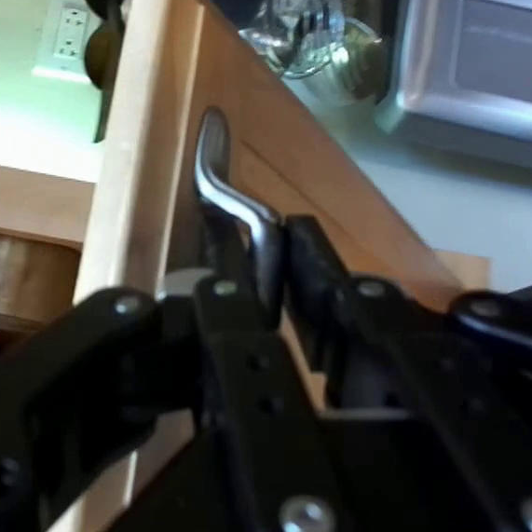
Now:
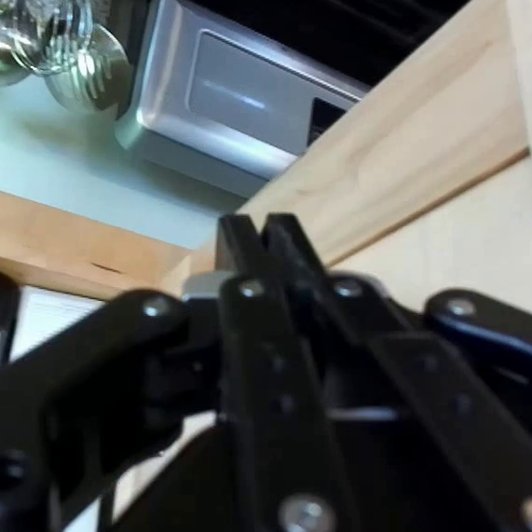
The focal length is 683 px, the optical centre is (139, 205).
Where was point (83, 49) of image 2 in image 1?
[336, 43]
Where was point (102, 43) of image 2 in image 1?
[355, 36]
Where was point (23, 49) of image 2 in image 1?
[276, 54]
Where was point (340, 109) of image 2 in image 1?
out of view
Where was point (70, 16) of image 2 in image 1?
[320, 14]
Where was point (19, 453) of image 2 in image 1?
on the gripper
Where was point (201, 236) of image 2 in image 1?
[481, 209]
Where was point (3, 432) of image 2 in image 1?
on the gripper
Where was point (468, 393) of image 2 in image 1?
on the gripper
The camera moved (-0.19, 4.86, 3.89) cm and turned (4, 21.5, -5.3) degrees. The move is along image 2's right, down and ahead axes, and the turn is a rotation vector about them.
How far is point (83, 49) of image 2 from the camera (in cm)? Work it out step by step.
Same point in image 1: (336, 43)
Lens distortion: small
With the camera's turn undone = (336, 43) rotated by (-4, -21.5, 5.3) degrees = (85, 104)
Shift in y = 104 - 49 = 55 px
Pixels from centre = 104 - 205 = -101 px
Depth = (focal length · move down - pixels from centre · move ahead) / shift = (683 · 4.86 - (-101) · 3.89) / 55 = (3319.38 - (-392.89)) / 55 = 3712.27 / 55 = 67.5 cm
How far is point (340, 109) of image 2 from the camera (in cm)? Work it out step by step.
Same point in image 1: out of view, so can't triangulate
Depth by eye ≈ 84.2 cm
